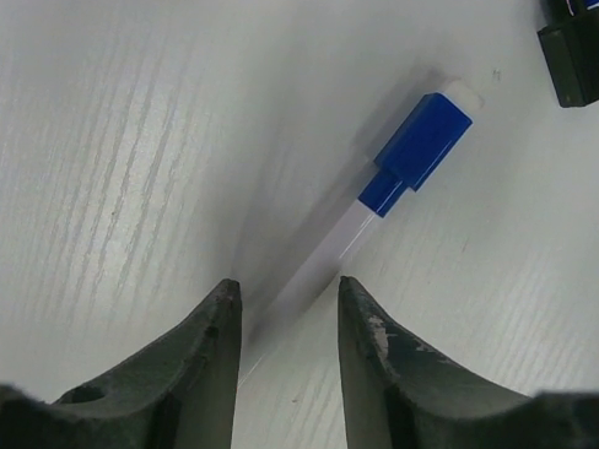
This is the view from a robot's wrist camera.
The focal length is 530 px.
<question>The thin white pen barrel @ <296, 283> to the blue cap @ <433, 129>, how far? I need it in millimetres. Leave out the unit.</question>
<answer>57</answer>
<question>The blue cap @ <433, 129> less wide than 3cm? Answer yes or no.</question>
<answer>Yes.</answer>
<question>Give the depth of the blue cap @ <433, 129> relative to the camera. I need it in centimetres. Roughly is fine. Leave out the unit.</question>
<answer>14</answer>
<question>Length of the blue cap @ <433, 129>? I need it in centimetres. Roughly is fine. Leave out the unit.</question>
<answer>3</answer>
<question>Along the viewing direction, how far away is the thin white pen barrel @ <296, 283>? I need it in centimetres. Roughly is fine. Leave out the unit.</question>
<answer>15</answer>
